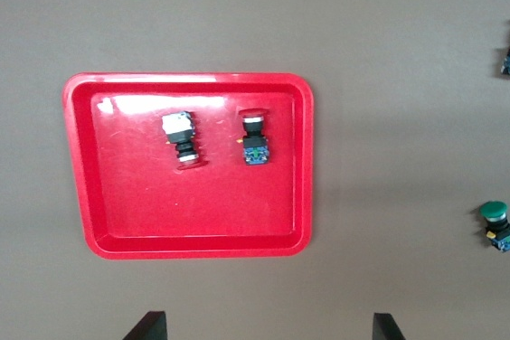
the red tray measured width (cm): 33
